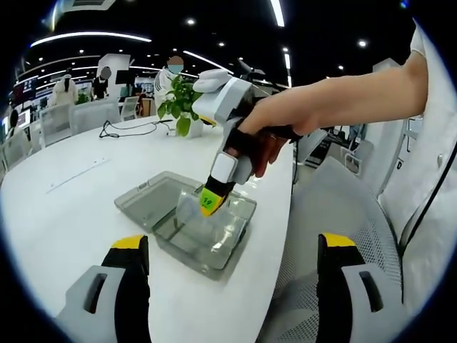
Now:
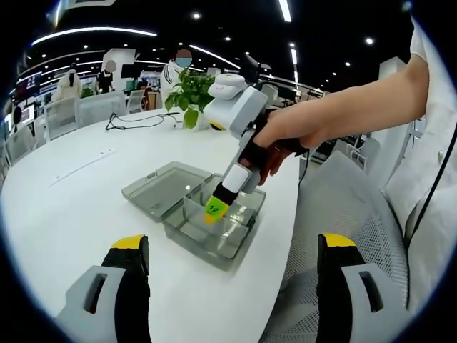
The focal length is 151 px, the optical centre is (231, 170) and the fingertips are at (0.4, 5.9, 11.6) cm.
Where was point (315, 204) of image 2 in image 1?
[308, 211]
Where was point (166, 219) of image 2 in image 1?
[157, 231]
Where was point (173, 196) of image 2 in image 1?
[165, 207]
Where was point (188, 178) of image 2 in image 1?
[179, 188]
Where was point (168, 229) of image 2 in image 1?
[159, 240]
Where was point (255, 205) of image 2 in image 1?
[247, 214]
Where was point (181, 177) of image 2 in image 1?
[173, 187]
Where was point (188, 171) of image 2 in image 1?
[179, 180]
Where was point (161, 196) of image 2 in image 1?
[152, 206]
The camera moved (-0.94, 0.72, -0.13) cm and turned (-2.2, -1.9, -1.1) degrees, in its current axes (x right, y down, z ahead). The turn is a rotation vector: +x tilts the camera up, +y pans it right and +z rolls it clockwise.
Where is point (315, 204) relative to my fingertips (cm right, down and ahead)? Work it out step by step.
Match in image 1: (308, 211)
Lens distortion: too large to triangulate
Depth: about 29.4 cm
Right of the camera: about 18.8 cm
Down from the camera: about 7.6 cm
Offset = (right, down, depth) - fingertips = (18.8, 7.6, 29.4) - (0.4, 5.9, 11.6) = (18.4, 1.7, 17.8) cm
If I closed now, would that point be between the fingertips? no
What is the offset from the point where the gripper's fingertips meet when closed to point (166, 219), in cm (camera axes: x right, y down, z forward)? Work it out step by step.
Match in image 1: (157, 231)
Lens distortion: too large to triangulate
Depth: about 20.2 cm
Right of the camera: about -9.7 cm
Down from the camera: about 7.3 cm
Offset = (right, down, depth) - fingertips = (-9.7, 7.3, 20.2) - (0.4, 5.9, 11.6) = (-10.1, 1.4, 8.6) cm
If I closed now, would that point be between the fingertips? no
